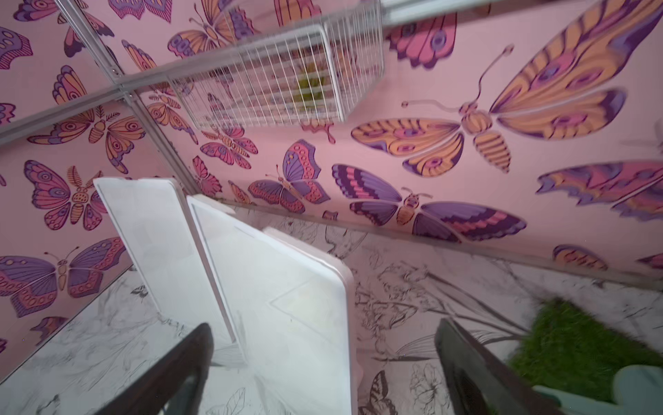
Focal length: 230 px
is the surface at <546, 65> nearer to camera compared to the surface at <479, 231>
Yep.

Tell me which of the surface at <62, 216> and the surface at <521, 130> is more distant from the lens.
The surface at <62, 216>.

Give me the depth of the surface at <174, 209>.
About 0.342 meters.

Please tell me the depth of the surface at <567, 343> as seen from the camera.
About 0.302 meters.

Work out how far the surface at <593, 361> is from the camera's viewpoint.
About 0.286 meters.

